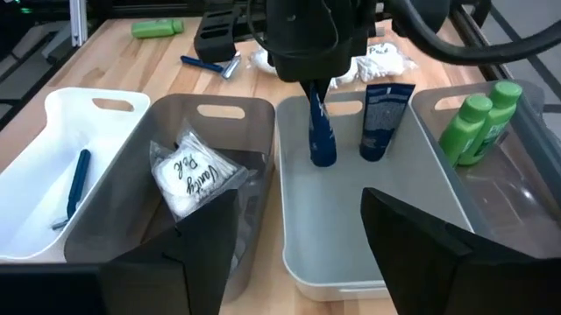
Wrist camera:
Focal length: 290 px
range to the light grey tray at (323, 227) from gripper tips	19.9 centimetres
gripper advance to level with the dark blue tube at (321, 135)	18.5 centimetres
jaw tip to the white packet at (188, 178) distance	21.8 centimetres
the white tray at (52, 110) vs the dark grey tray at (219, 118) closer to fingers	the dark grey tray
